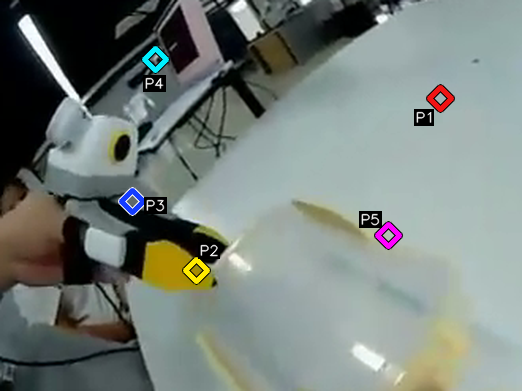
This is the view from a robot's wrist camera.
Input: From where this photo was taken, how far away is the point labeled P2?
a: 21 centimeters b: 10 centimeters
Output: a
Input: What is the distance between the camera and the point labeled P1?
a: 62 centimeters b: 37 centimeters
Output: b
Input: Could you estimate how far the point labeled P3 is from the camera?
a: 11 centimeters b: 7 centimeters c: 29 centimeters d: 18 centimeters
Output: c
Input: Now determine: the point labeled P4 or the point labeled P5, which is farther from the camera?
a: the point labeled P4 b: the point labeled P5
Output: a
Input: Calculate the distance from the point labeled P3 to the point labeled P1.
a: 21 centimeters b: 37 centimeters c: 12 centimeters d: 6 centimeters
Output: b
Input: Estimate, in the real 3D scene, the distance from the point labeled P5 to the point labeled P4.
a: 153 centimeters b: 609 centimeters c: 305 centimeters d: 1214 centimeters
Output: b
